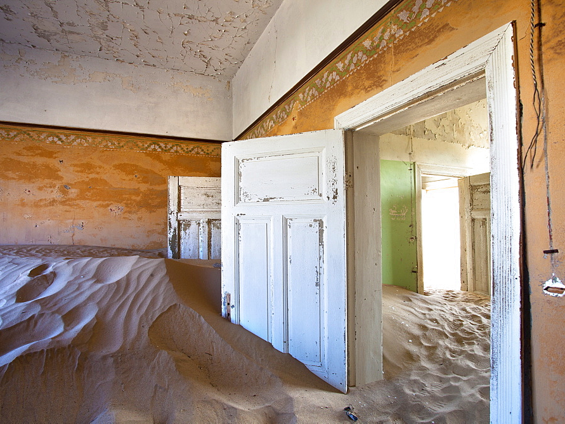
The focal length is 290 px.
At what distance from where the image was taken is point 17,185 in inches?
172

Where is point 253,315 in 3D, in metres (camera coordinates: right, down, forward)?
(-0.23, 0.82, 2.36)

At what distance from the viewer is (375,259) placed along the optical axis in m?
2.14

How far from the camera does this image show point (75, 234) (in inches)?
178

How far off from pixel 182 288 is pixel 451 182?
24.7 ft

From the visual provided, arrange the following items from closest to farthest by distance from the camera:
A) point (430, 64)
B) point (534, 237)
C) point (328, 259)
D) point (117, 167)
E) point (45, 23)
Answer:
point (534, 237) < point (430, 64) < point (328, 259) < point (45, 23) < point (117, 167)

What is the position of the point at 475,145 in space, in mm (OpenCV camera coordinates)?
(3418, -1179, 5038)

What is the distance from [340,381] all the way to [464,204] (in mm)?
3947

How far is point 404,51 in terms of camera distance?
1590mm

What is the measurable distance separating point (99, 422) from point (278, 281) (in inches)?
49.4

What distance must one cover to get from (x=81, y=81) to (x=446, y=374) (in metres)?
5.81

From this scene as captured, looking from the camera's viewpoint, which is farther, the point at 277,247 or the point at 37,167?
the point at 37,167

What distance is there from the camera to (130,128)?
4729mm

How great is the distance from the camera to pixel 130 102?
186 inches

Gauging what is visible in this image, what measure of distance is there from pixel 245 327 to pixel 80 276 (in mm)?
1440

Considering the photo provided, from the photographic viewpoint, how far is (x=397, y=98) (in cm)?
162

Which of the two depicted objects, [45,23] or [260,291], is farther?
[45,23]

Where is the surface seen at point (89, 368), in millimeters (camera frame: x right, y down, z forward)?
(-1093, 890, 1717)

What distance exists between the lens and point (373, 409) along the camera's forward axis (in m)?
1.82

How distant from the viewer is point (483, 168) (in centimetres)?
512

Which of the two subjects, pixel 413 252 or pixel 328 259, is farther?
pixel 413 252

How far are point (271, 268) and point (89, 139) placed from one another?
401cm

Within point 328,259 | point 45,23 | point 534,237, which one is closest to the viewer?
point 534,237
